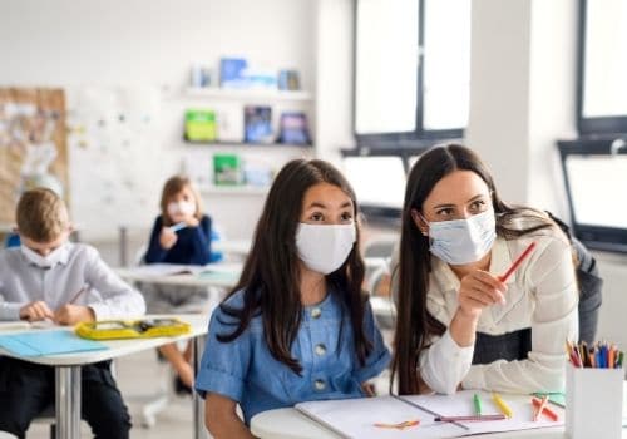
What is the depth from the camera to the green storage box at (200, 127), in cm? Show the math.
Opposite edges: (183, 125), (217, 125)
Actual size across the view ~ 25.7 cm
Size in the image = 217 - 183 = 34 px
Focal length ~ 880 px
Depth = focal length * actual size / size in the image = 880 * 25.7 / 34 = 665.2 cm
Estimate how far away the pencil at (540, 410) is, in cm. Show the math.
Opposite edges: (535, 397), (537, 421)
Actual size across the view ~ 4.6 cm
Size in the image = sqrt((537 - 535)**2 + (421 - 397)**2) = 24 px
Depth = focal length * actual size / size in the image = 880 * 4.6 / 24 = 168.7 cm
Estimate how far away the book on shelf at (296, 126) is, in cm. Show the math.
Opposite edges: (276, 140), (312, 140)
Actual size across the view ~ 28.1 cm
Size in the image = 312 - 276 = 36 px
Depth = focal length * actual size / size in the image = 880 * 28.1 / 36 = 686.9 cm
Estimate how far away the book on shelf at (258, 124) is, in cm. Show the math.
Opposite edges: (258, 105), (258, 144)
Actual size across the view ~ 30.2 cm
Size in the image = 144 - 105 = 39 px
Depth = focal length * actual size / size in the image = 880 * 30.2 / 39 = 681.4 cm
